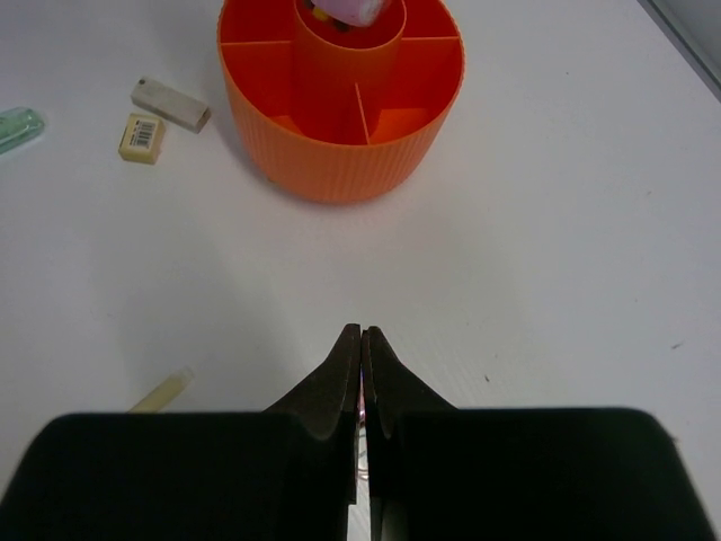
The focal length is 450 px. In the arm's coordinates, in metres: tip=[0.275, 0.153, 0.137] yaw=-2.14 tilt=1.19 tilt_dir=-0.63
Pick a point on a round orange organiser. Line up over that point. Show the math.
Round orange organiser: pixel (341, 112)
Going straight down, the gripper lands at: (327, 383)
Offset right in the picture ≈ 0.000 m
Offset up in the picture ≈ 0.159 m
Picture right, in the arm's axes = (cos(yaw), sin(yaw)) = (cos(-2.14), sin(-2.14)) = (-0.539, -0.842)
Picture up, in the arm's axes = (-sin(yaw), cos(yaw)) = (0.842, -0.539)
Move = offset right × picture right + offset up × picture up = 0.000 × (-0.539, -0.842) + 0.159 × (0.842, -0.539) = (0.134, -0.086) m
Goal = tip + move = (0.275, 0.153) + (0.134, -0.086) = (0.409, 0.067) m
Length of the move = √(0.134² + (-0.086)²) = 0.159 m
Already lined up (within 0.02 m)? 0.159 ≥ 0.02, so no
